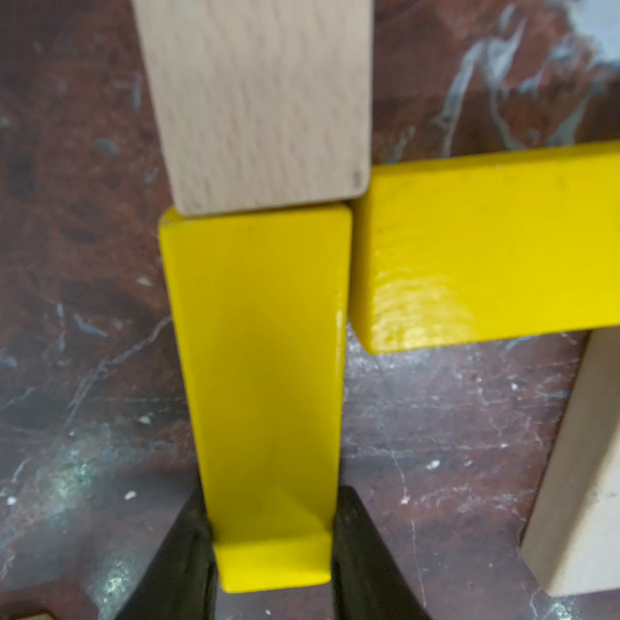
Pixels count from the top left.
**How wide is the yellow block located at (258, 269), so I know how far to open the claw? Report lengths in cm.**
2.9 centimetres

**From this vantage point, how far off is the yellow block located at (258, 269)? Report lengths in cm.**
5.5 centimetres

